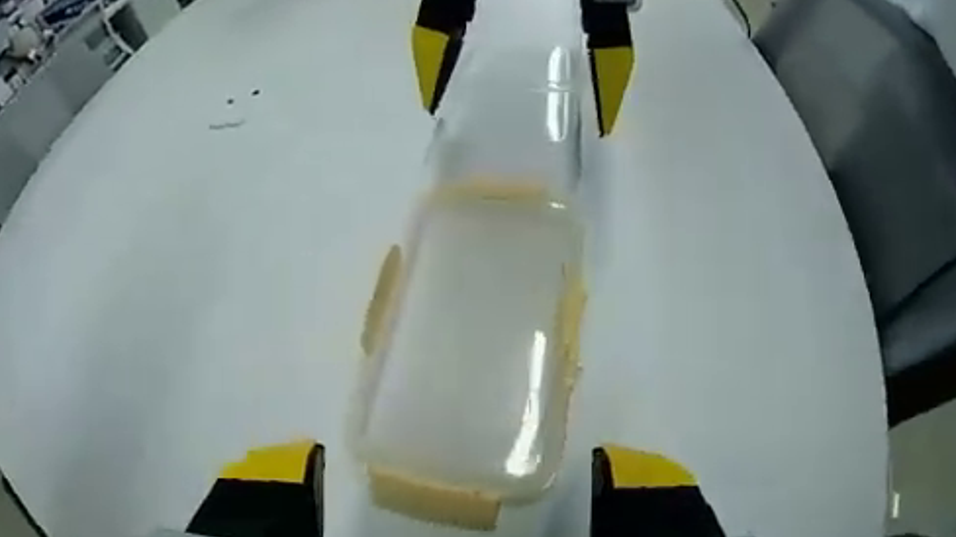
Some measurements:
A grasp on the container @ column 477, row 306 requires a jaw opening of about 113 millimeters.
